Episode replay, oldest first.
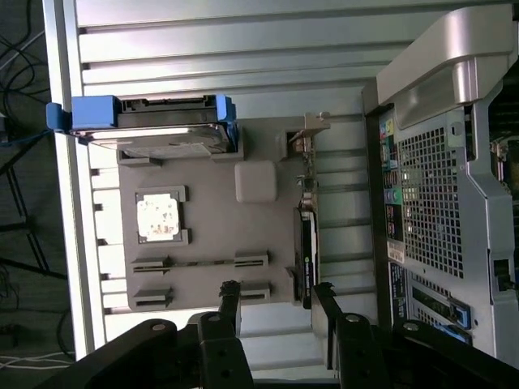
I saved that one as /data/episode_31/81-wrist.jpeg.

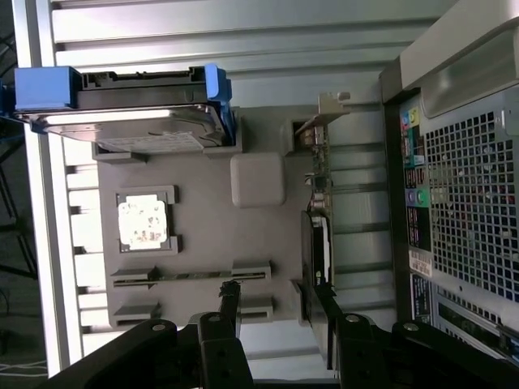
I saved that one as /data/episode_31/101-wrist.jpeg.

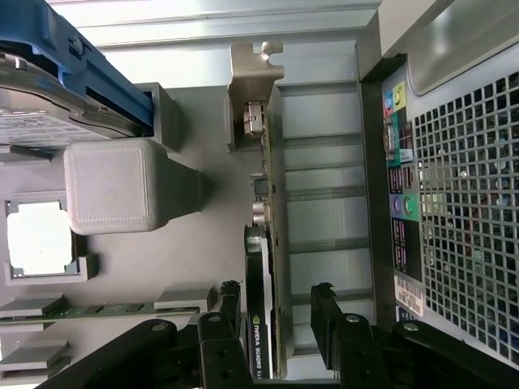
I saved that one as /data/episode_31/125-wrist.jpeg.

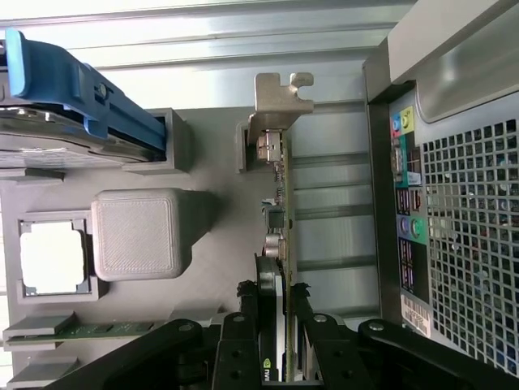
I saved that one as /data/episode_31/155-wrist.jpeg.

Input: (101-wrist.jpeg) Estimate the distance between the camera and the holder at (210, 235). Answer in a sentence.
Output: The holder at (210, 235) has a depth from the camera of 30.9 cm.
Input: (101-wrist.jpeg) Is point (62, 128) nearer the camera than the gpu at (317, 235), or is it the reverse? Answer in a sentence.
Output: Of point (62, 128) and the gpu at (317, 235), the one in front from the camera's view is point (62, 128).
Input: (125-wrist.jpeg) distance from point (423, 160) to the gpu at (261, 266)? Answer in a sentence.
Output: A string stretched from point (423, 160) to the gpu at (261, 266) would measure 10.8 cm.
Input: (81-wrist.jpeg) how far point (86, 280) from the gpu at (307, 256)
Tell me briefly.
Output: Straight-line distance, point (86, 280) to the gpu at (307, 256): 26.0 cm.
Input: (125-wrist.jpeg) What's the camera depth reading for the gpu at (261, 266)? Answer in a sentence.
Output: The camera sees the gpu at (261, 266) at a depth of 16.1 cm.
